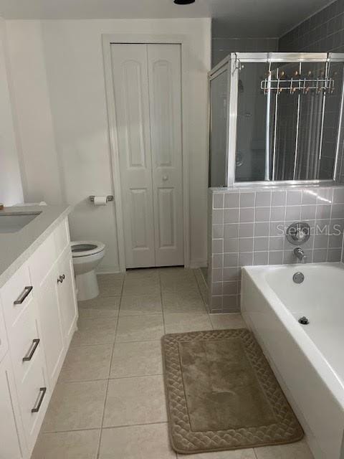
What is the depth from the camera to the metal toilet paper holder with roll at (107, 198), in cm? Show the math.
Opposite edges: (89, 199), (113, 198)
Actual size across the view ≈ 22.6 cm
Size in the image = √((113 - 89)² + (199 - 198)²) = 24 px
Focal length ≈ 360 px
Distance from the camera = focal length × actual size / size in the image = 360 × 22.6 / 24 = 339.0 cm
